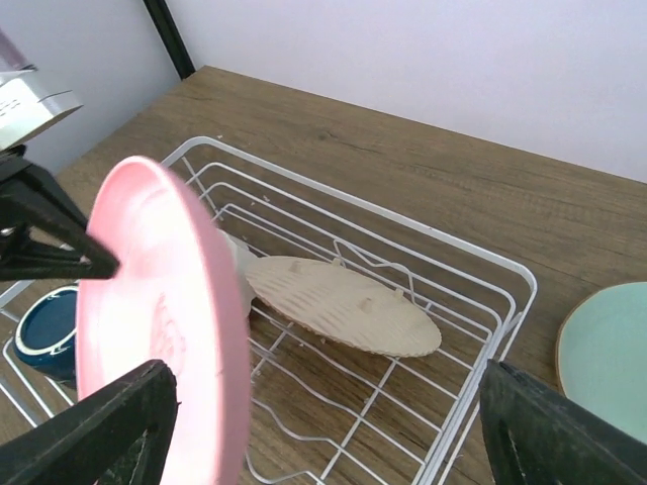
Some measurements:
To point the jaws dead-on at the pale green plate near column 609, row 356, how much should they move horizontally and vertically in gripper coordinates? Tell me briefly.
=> It's 10.1 inches to the right and 6.7 inches down.
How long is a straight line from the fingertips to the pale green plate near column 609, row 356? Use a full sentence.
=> The separation between the fingertips and the pale green plate near column 609, row 356 measures 14.6 inches.
